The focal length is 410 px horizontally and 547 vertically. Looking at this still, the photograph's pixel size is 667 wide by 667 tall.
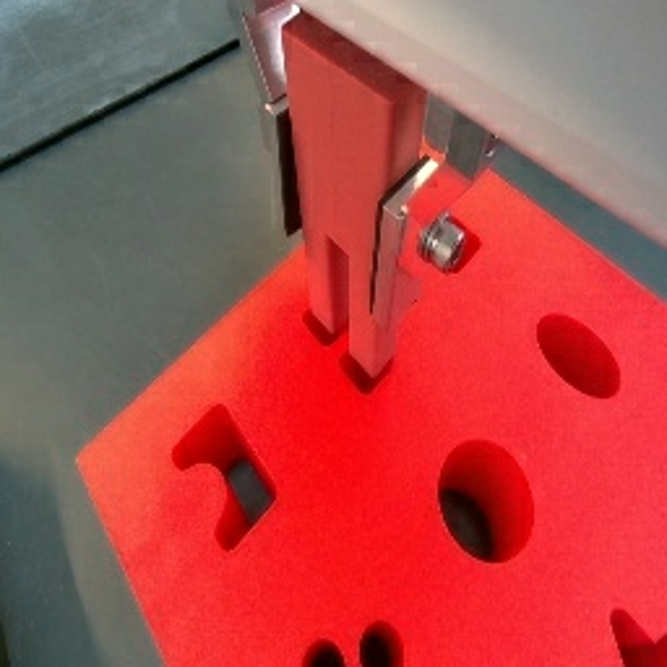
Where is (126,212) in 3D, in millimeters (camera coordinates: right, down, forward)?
(-146, -66, 295)

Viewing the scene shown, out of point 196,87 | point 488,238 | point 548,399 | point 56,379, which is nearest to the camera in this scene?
point 548,399

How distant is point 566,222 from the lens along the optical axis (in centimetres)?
27.5

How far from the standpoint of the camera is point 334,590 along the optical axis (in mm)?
144

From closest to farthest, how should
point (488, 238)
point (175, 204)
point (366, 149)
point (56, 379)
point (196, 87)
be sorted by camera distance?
point (366, 149), point (488, 238), point (56, 379), point (175, 204), point (196, 87)

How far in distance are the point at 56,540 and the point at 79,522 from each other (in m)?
0.012

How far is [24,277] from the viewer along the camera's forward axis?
274mm

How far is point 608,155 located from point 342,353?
0.130m

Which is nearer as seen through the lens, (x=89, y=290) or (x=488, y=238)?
(x=488, y=238)

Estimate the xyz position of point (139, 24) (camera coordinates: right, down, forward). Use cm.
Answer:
(-16.0, -19.9, 34.5)

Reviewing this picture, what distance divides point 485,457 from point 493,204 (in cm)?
10.5

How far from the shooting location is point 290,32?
11.0 cm

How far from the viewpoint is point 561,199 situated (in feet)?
0.929

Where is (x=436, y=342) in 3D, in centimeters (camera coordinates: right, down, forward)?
(5.0, 0.3, 18.4)

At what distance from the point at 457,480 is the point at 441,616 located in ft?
0.194

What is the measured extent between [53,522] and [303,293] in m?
0.156

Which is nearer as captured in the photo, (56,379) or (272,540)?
(272,540)

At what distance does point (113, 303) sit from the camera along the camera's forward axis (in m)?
0.262

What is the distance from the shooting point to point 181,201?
0.297 metres

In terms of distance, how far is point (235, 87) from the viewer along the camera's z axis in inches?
13.86

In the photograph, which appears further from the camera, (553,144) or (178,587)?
(178,587)

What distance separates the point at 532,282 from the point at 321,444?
11.8 centimetres

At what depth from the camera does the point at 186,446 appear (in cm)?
17.3
